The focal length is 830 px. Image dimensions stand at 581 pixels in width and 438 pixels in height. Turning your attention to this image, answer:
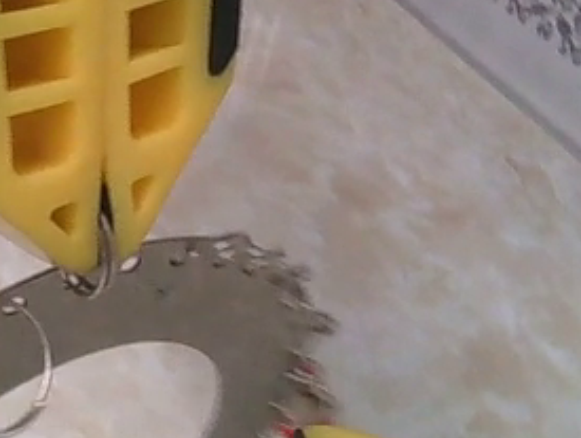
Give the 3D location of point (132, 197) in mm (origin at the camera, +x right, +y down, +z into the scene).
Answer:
(-25, -3, 128)

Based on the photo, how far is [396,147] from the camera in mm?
584

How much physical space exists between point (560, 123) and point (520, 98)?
4.1cm

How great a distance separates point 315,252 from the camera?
478mm

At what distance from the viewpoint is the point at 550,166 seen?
626 mm

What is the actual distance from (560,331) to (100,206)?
0.418 meters

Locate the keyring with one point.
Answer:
(237, 326)

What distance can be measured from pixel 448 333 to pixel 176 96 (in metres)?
0.364

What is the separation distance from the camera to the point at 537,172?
61.3 centimetres

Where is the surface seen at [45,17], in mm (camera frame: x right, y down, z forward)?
(-31, -25, 101)

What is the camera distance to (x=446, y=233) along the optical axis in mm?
530

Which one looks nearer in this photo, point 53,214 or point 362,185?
point 53,214

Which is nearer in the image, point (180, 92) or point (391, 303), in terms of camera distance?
point (180, 92)

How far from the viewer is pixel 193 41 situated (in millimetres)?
121

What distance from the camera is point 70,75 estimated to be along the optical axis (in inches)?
4.24

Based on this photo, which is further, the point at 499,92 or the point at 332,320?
the point at 499,92

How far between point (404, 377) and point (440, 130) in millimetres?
239

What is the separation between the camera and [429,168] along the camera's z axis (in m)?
0.577
